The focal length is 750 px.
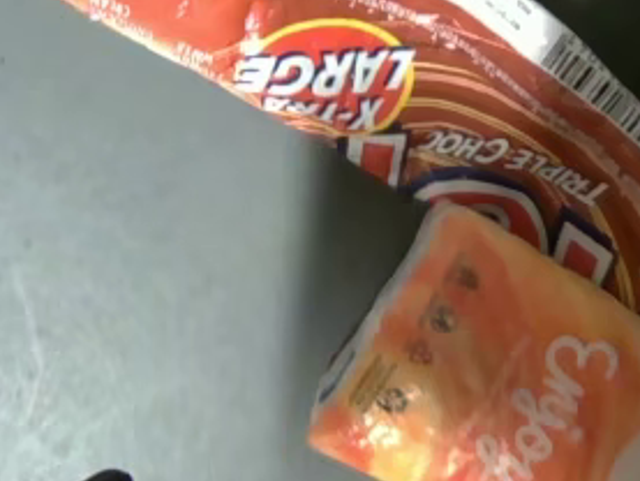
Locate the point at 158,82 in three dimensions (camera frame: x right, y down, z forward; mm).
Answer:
(-31, -31, 152)

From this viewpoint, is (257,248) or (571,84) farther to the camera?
(257,248)

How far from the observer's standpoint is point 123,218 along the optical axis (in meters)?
0.155

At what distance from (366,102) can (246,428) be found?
0.071 m

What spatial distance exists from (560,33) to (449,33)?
0.019 m

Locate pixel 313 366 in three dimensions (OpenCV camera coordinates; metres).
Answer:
(-0.001, 0.026, 0.158)

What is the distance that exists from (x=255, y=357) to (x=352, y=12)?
0.071 m

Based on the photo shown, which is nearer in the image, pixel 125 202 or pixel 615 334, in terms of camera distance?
pixel 615 334

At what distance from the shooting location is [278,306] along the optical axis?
6.17 inches

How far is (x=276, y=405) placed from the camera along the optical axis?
0.159m

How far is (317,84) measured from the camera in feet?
0.447

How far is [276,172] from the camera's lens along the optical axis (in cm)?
15.4

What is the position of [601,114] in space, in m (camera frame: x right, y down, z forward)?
(0.049, -0.022, 0.126)

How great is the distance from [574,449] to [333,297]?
0.057 metres

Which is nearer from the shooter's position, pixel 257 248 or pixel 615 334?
pixel 615 334

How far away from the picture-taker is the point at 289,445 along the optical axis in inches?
6.29

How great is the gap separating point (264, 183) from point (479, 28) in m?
0.053

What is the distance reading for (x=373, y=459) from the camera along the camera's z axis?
0.442 feet

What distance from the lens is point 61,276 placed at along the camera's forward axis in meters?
0.156

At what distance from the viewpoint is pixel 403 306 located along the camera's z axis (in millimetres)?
132

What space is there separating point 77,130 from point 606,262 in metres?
0.104
